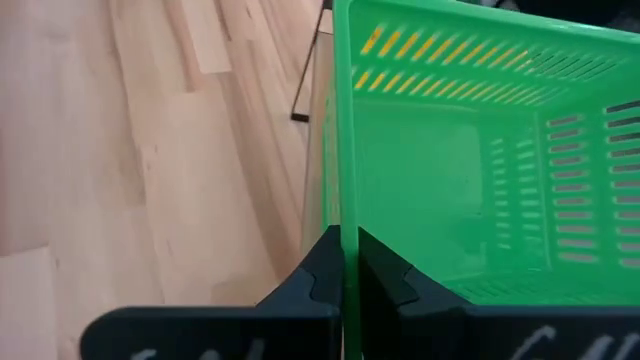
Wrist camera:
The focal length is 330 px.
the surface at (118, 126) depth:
38 centimetres
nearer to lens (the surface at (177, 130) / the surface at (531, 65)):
the surface at (531, 65)
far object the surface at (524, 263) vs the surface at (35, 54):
the surface at (35, 54)
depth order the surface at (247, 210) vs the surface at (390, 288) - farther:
the surface at (247, 210)
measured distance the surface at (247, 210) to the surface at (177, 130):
13 centimetres
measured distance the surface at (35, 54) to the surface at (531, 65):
51 centimetres
